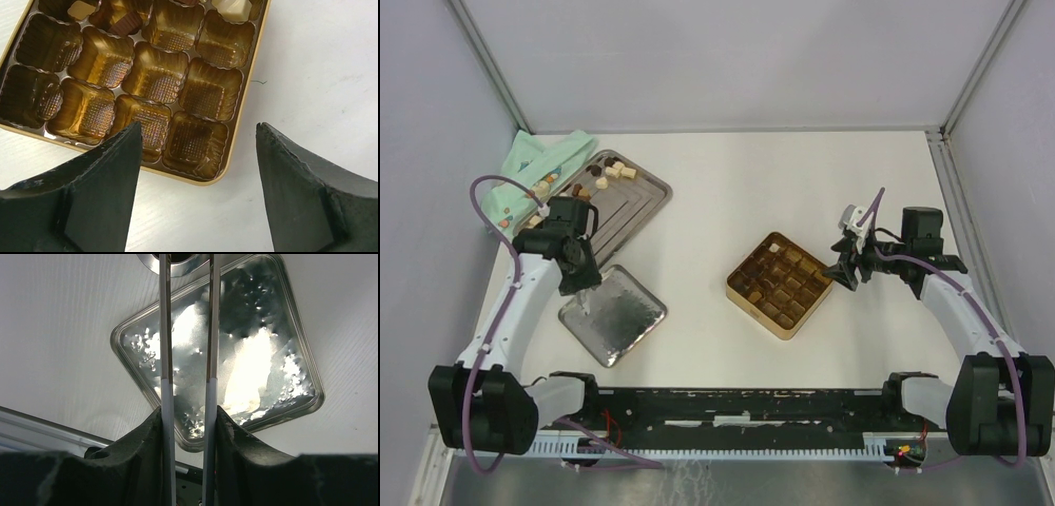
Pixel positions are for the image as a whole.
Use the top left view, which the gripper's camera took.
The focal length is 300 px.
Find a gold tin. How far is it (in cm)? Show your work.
Pixel: (248, 65)
Opposite edges: (22, 16), (249, 82)
Size in pixels = sqrt((249 - 22)^2 + (82 - 16)^2) = 236 px
True size ≈ 17.8 cm
Distance = focal length * true size / size in pixels = 300 * 17.8 / 236 = 22.6 cm
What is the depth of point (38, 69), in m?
0.226
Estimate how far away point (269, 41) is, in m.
0.291
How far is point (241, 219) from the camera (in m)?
0.252
